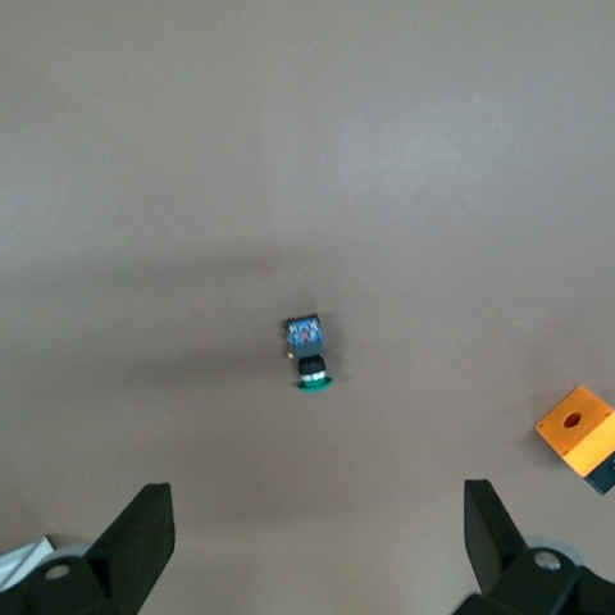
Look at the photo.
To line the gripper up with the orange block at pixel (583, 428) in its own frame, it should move 25 centimeters right and 10 centimeters down.
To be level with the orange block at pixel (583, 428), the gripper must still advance 33 centimeters.
